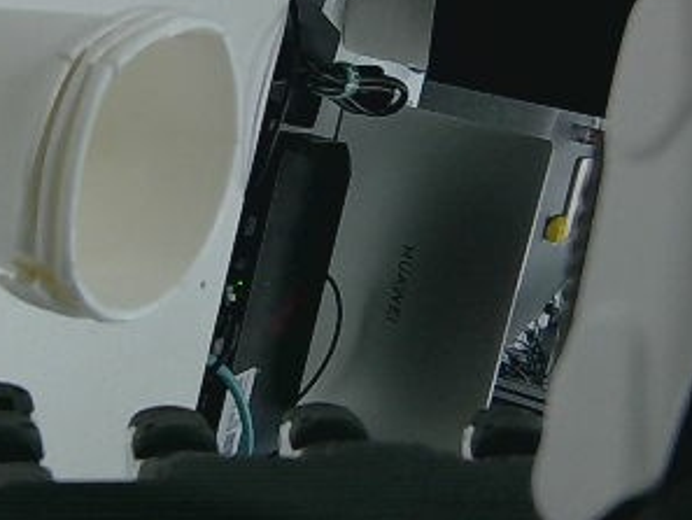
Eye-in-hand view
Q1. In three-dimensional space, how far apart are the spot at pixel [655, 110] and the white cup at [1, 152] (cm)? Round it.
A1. 18

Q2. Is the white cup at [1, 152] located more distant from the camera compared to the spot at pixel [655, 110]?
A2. Yes.

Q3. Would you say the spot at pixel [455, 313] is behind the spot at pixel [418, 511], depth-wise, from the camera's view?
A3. Yes.

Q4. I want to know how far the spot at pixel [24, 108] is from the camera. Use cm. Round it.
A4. 23

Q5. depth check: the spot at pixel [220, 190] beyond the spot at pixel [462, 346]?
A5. No.

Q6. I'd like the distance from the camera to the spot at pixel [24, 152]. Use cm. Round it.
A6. 23

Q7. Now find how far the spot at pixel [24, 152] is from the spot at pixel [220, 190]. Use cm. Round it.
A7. 8

